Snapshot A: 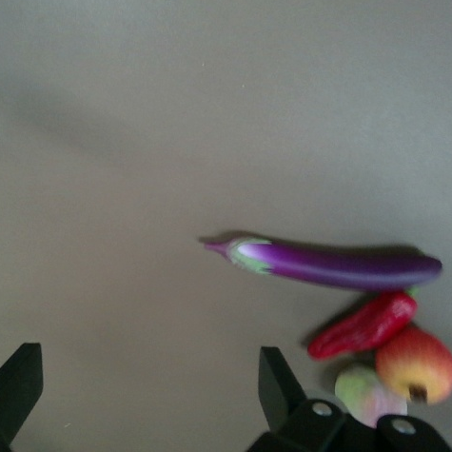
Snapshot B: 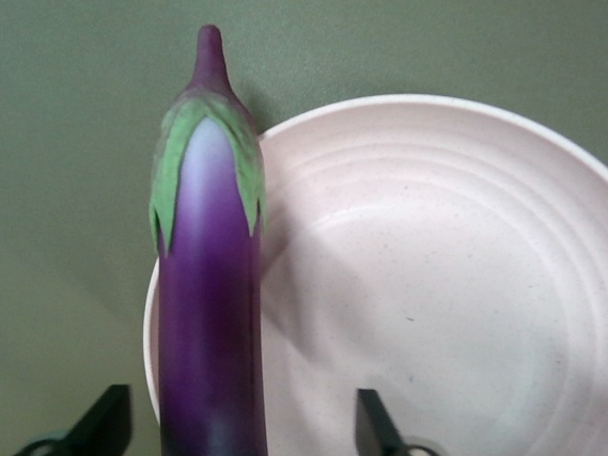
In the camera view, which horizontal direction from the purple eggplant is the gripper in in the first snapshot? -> left
